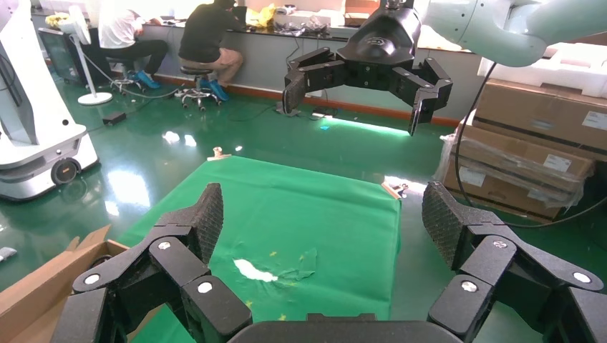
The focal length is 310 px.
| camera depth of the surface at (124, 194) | 2.14 m |
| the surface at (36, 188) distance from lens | 2.05 m |
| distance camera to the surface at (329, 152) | 2.62 m |
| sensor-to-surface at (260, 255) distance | 0.66 m |
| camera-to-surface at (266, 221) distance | 0.74 m |
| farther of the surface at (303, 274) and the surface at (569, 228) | the surface at (569, 228) |
